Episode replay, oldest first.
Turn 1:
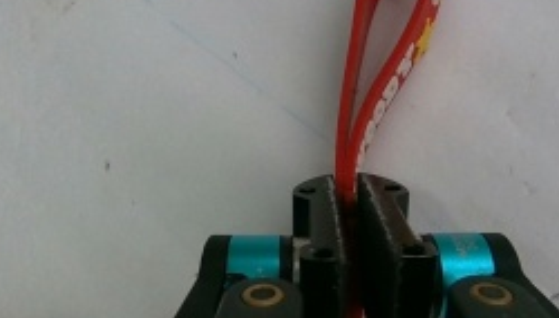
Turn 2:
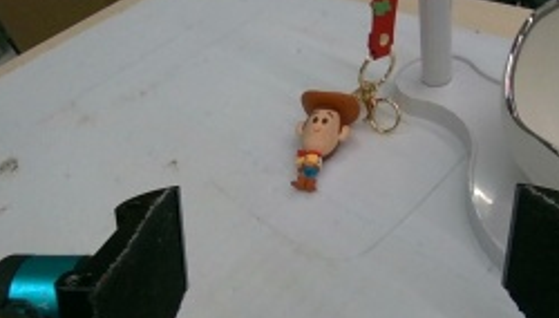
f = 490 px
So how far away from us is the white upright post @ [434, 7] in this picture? It's about 302 millimetres away.
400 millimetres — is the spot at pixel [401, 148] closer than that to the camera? yes
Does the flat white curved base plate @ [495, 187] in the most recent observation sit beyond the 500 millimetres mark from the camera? no
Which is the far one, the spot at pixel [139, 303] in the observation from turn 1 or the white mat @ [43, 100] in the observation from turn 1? Farther: the white mat @ [43, 100] in the observation from turn 1
